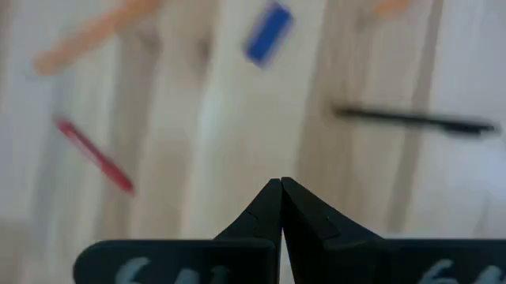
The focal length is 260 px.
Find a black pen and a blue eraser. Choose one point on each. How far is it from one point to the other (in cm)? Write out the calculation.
Black pen: pixel (415, 121), depth ~ 20.7 cm
Blue eraser: pixel (269, 34), depth ~ 20.7 cm
Gap across the image ~ 13.9 cm
Depth gap = 20.7 - 20.7 = 0.0 cm
Distance = sqrt(gap across the image**2 + depth gap**2) = sqrt(13.9**2 + 0.0**2) = 13.9 cm
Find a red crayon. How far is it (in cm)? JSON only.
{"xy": [96, 155], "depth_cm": 21.2}
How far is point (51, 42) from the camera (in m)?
0.209
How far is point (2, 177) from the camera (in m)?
0.214
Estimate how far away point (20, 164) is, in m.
0.213
